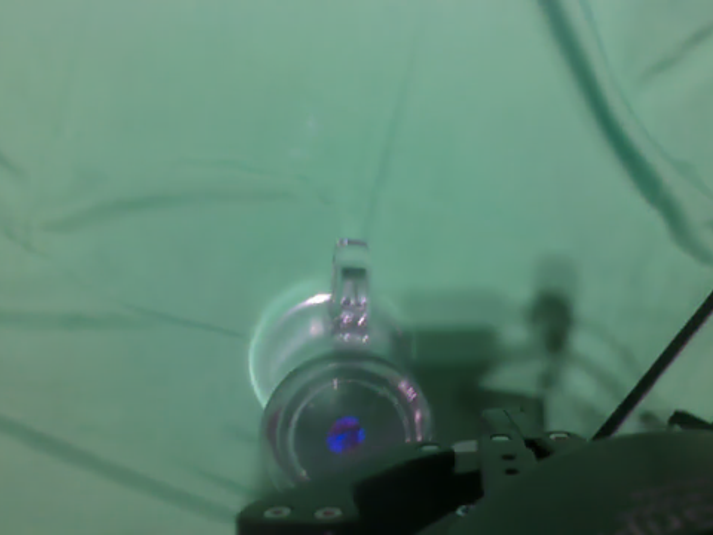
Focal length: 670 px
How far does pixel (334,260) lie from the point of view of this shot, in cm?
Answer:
39.5 centimeters
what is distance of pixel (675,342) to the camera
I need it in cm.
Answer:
41.2 centimeters
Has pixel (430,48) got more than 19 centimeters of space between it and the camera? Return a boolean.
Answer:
true
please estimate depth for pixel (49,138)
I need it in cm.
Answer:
38.3 centimeters
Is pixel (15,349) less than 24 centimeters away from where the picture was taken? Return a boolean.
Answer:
false
